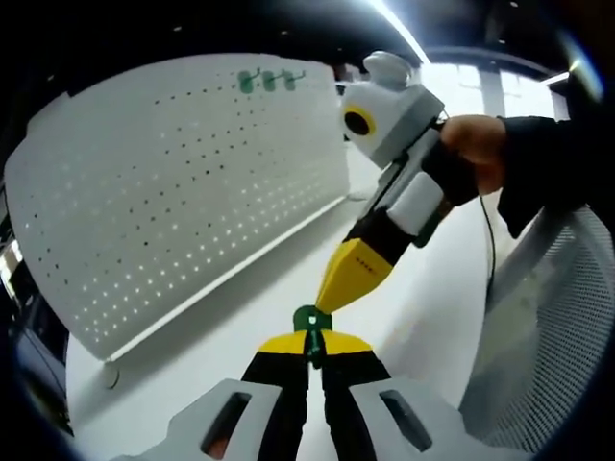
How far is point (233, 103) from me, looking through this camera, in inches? It's about 10.3 in away.
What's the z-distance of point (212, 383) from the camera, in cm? It's roughly 16.5 cm from the lens.
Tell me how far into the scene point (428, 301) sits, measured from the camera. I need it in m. Looks like 0.221 m.
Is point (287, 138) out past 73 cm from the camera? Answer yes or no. No.
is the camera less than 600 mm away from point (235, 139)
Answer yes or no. Yes.
